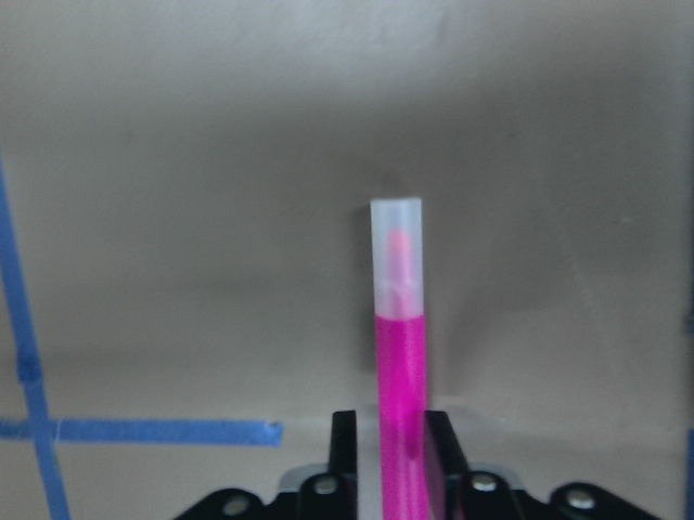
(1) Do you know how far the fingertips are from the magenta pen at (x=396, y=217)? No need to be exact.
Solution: I estimate 7cm.
